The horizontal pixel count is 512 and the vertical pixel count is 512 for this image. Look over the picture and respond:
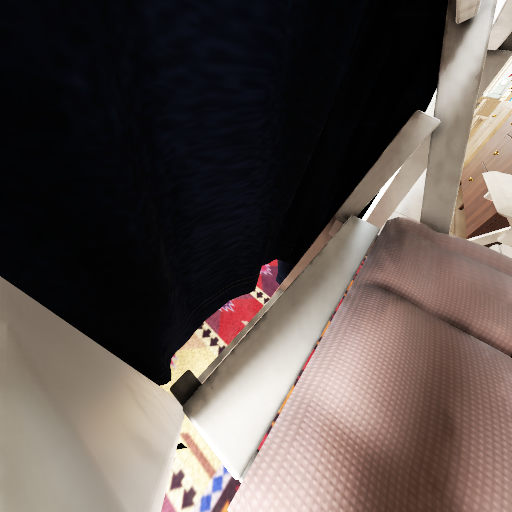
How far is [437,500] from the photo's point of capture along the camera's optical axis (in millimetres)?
87

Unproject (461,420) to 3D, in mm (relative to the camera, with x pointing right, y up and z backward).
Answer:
(112, -90, -105)

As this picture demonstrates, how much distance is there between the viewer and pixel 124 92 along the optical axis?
0.106 metres

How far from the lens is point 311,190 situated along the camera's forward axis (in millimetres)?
404

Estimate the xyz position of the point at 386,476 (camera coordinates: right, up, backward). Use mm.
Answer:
(62, -105, -91)

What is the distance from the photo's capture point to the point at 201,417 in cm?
12.3

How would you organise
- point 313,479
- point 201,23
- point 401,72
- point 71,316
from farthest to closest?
point 401,72 > point 71,316 > point 201,23 > point 313,479

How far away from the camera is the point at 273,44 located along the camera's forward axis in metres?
0.173

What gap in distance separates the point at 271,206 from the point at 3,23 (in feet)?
0.992

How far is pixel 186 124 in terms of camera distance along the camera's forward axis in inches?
6.30

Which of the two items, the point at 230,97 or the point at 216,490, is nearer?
the point at 230,97

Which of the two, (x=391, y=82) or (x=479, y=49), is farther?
(x=391, y=82)

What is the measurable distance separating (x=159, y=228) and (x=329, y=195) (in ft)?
1.195

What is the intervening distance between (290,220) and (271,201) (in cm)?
15.3

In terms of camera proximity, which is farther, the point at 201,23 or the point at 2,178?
the point at 201,23

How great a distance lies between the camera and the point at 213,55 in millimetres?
140

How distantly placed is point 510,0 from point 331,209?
0.306m

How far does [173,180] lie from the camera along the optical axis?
18.8 cm

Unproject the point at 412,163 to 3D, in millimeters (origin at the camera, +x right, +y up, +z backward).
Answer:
(325, 192, -398)

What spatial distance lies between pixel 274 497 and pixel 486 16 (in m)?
0.420

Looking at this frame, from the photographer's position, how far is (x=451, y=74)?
0.714 ft

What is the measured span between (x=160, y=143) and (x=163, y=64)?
4.7 centimetres

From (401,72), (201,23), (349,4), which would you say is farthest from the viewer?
(401,72)
